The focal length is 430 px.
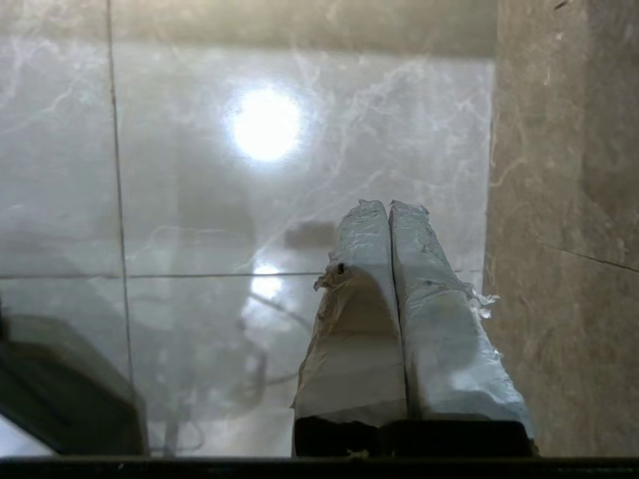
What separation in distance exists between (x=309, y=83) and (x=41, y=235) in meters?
0.441

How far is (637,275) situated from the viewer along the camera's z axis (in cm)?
39.4

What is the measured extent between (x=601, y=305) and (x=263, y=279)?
1.490ft

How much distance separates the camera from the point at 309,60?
63.1cm

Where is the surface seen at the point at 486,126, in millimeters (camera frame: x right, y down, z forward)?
(267, -180, 666)

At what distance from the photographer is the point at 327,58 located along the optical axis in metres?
0.633

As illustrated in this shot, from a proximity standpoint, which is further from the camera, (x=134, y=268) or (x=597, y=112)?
(x=134, y=268)

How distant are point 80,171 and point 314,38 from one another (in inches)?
15.03

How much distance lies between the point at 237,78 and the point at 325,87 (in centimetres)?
12.7

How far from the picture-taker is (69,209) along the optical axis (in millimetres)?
636

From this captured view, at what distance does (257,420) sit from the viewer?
0.718m

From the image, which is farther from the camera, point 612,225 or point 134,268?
point 134,268

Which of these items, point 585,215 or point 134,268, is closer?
point 585,215

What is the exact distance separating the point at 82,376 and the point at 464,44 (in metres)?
0.735

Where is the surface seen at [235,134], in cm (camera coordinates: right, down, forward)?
(-11.9, -15.3, 63.9)

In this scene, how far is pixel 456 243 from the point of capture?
2.265 ft

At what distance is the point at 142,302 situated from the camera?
667 mm

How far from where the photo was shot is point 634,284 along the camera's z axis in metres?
0.396

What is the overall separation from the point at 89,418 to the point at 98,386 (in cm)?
9.5

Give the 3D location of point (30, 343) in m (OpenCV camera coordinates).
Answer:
(-0.428, 0.155, 0.669)

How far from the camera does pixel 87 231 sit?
643mm
